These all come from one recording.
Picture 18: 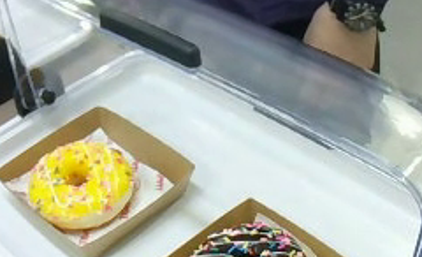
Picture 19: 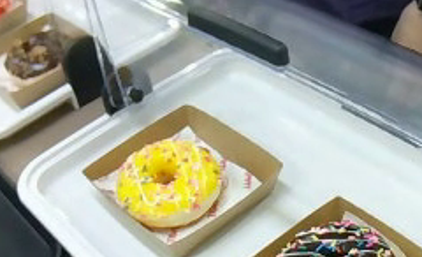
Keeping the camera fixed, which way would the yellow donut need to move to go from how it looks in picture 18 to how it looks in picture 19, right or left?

right

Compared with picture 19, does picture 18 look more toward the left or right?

right

